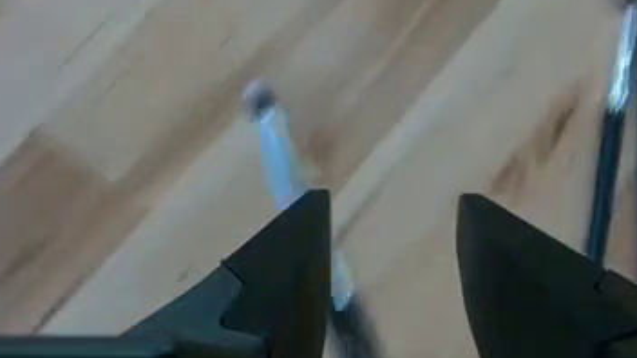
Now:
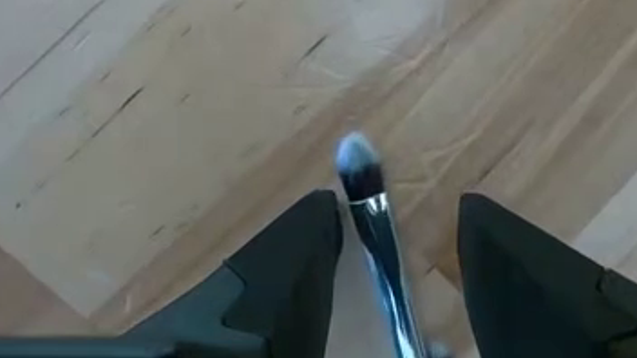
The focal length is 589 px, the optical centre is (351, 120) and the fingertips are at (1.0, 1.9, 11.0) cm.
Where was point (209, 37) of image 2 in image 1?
[176, 27]
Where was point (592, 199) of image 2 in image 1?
[400, 106]
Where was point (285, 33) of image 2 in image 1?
[217, 24]
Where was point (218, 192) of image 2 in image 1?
[186, 112]
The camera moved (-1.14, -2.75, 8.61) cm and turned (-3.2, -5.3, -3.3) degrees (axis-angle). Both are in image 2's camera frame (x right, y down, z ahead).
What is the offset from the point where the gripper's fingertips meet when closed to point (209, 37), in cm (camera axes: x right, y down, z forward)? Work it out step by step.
In image 1: (176, 27)
Lens distortion: small
Corrected for the turn = (176, 27) rotated by (3.2, 5.3, 3.3) degrees = (239, -13)
Parallax in y = -13 − 37 = -50 px
Pixels from centre = -13 − 120 = -133 px
Depth = (focal length × move down − pixels from centre × move ahead) ÷ parallax = (589 × (-2.75) − (-133) × 8.61) ÷ (-50) = (-1619.75 − (-1145.13)) ÷ (-50) = -474.62 ÷ (-50) = 9.5 cm
Right of the camera = (x − centre x) × depth ÷ focal length = (209 − 351) × 9.5 ÷ 589 = -2.3 cm
Down from the camera = (y − centre y) × depth ÷ focal length = (37 − 120) × 9.5 ÷ 589 = -1.3 cm
From the fingertips = (right, down, depth) − fingertips = (-2.3, -1.3, 9.5) − (1.0, 1.9, 11.0) = (-3.3, -3.2, -1.5) cm
Is that point where the fingertips would close? no
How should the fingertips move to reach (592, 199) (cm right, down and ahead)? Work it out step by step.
In image 1: (400, 106)
Lens distortion: small
Corrected for the turn = (400, 106) rotated by (3.2, 5.3, 3.3) degrees = (457, 77)
Parallax in x = 457 − 592 = -135 px
Pixels from centre = 457 − 351 = 106 px
Depth = (focal length × move right − pixels from centre × move ahead) ÷ parallax = (589 × (-1.14) − 106 × 8.61) ÷ (-135) = (-671.46 − 912.66) ÷ (-135) = -1584.12 ÷ (-135) = 11.7 cm
Right of the camera = (x − centre x) × depth ÷ focal length = (592 − 351) × 11.7 ÷ 589 = 4.8 cm
Down from the camera = (y − centre y) × depth ÷ focal length = (199 − 120) × 11.7 ÷ 589 = 1.6 cm
From the fingertips = (right, down, depth) − fingertips = (4.8, 1.6, 11.7) − (1.0, 1.9, 11.0) = (3.8, -0.3, 0.7) cm
Is that point where the fingertips would close? maybe
